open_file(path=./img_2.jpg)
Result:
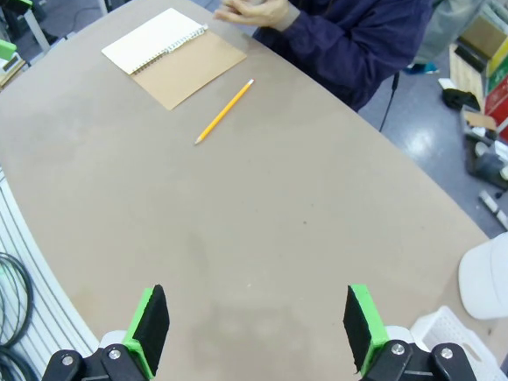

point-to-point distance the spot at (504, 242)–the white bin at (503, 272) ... 4.7 centimeters
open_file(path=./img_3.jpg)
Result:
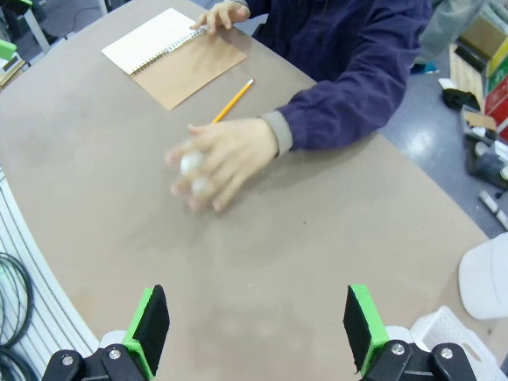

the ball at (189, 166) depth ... 41.5 centimeters
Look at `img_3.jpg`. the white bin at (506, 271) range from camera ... 33.3 centimeters
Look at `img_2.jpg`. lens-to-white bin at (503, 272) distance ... 33.9 centimeters
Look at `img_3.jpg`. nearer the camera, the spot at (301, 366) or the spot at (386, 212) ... the spot at (301, 366)
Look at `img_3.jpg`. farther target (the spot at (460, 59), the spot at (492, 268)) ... the spot at (460, 59)
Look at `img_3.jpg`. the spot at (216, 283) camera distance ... 44.7 centimeters
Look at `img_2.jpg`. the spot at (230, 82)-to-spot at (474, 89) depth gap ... 123.3 centimeters
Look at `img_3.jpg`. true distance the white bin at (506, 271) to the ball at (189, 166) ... 46.6 centimeters
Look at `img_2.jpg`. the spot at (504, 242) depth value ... 35.9 centimeters
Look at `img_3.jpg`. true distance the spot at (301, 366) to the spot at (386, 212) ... 28.2 centimeters
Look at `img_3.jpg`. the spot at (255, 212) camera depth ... 49.3 centimeters
